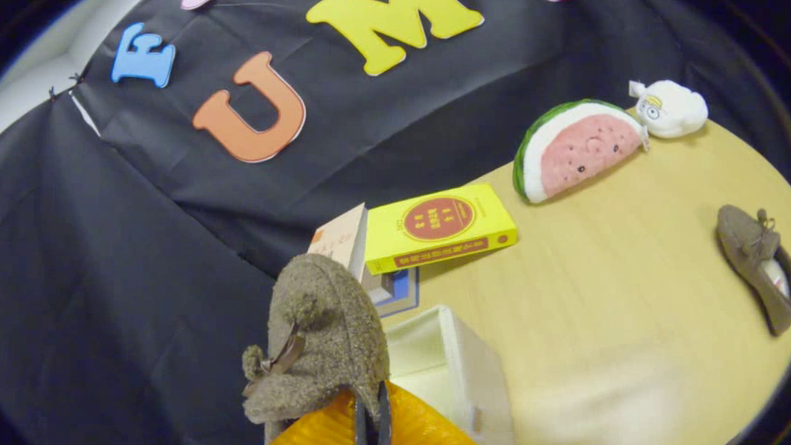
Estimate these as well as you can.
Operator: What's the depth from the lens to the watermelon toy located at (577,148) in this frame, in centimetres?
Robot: Somewhere near 39.9 cm.
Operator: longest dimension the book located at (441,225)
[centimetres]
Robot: Looks like 26.5 cm.
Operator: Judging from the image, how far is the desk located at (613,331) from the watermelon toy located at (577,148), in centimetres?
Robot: Roughly 35.2 cm.
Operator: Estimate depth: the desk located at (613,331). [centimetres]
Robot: About 26.1 cm from the camera.
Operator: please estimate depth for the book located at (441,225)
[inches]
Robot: Maybe 20.2 in.
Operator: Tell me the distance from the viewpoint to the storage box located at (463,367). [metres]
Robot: Roughly 0.222 m.
